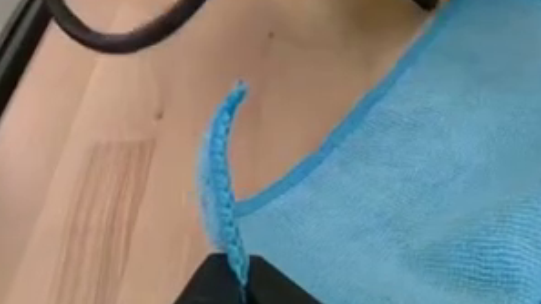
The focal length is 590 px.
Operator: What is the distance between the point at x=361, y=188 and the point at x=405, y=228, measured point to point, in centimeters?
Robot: approx 2.4 centimeters
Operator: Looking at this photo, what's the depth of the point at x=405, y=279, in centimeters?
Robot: Roughly 19.3 centimeters.
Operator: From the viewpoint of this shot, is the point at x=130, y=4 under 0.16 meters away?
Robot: No
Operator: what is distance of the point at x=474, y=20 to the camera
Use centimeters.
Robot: Maybe 28.9 centimeters.
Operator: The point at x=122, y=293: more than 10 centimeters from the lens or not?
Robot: Yes
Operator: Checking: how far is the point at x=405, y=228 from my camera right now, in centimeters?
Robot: About 20.8 centimeters.
